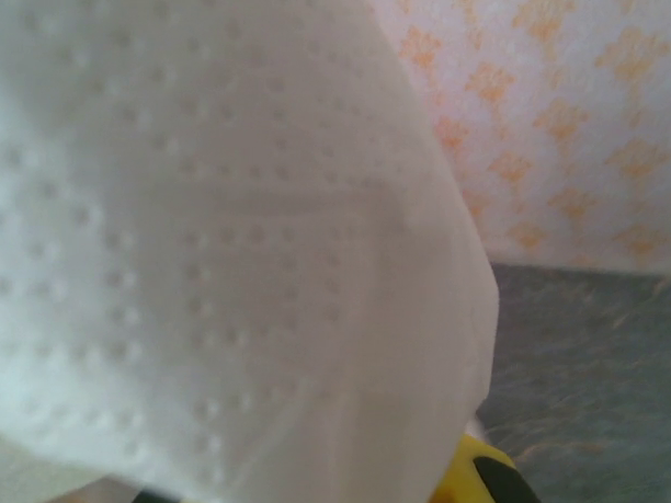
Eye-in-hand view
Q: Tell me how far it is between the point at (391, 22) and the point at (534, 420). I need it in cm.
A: 50.2
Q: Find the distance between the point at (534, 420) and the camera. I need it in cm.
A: 48.8
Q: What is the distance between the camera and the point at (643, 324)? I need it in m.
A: 0.510
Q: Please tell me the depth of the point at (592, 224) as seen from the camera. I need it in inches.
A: 22.6
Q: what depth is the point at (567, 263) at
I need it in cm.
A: 62.8
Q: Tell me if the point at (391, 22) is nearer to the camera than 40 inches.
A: yes
